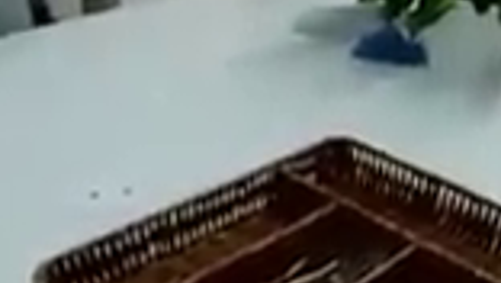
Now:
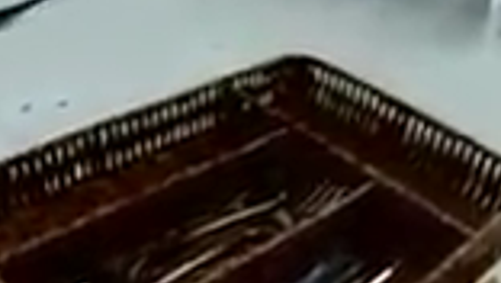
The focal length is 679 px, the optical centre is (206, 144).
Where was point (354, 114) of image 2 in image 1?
[391, 187]
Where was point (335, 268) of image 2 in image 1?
out of view
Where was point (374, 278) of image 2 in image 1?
out of view
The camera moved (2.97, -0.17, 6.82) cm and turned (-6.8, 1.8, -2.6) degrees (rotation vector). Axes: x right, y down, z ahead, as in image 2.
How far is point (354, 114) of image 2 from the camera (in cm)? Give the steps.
Match in image 1: (391, 187)
Lens distortion: too large to triangulate
Depth ≈ 57.3 cm
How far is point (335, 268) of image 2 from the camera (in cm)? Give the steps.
Match in image 1: out of view, so can't triangulate
Depth ≈ 43.6 cm
